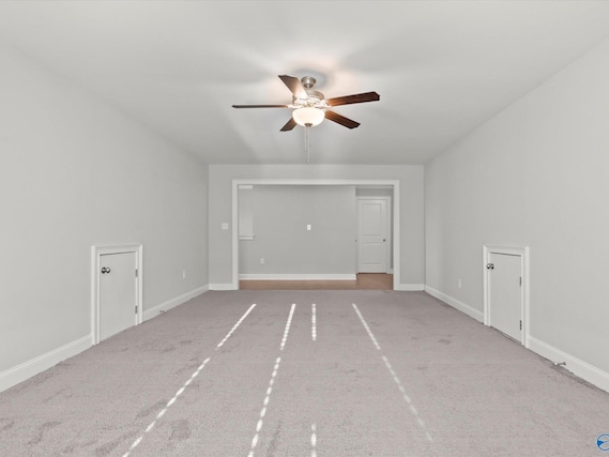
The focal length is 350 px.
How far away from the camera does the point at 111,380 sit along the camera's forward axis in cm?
238

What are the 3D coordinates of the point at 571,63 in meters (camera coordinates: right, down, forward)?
(1.89, -1.17, 2.43)

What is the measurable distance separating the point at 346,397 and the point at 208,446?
2.66ft

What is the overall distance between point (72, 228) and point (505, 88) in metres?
3.73

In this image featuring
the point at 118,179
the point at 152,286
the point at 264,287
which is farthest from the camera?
the point at 264,287

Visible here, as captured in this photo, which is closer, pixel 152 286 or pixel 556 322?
pixel 556 322

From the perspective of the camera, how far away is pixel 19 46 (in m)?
2.37

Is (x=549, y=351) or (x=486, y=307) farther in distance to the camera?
(x=486, y=307)

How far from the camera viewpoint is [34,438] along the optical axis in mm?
1706

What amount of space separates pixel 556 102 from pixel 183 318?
4172 mm

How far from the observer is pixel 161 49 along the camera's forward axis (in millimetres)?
2360

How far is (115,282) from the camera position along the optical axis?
349 centimetres

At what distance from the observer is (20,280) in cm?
243

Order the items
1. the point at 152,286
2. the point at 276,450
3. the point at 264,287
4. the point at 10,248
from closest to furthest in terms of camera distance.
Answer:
1. the point at 276,450
2. the point at 10,248
3. the point at 152,286
4. the point at 264,287

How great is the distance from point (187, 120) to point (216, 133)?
51 centimetres

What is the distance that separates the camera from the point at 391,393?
210 cm

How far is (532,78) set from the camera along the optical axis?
2.67 m

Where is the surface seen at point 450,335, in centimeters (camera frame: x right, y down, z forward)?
(139, 102, 332)

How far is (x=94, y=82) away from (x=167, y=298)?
8.81ft

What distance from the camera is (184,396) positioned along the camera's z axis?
211 cm

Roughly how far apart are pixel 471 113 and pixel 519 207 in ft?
3.56

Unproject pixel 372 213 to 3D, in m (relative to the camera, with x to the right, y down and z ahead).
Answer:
(1.82, -0.40, 9.28)

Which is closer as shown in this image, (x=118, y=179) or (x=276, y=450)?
(x=276, y=450)
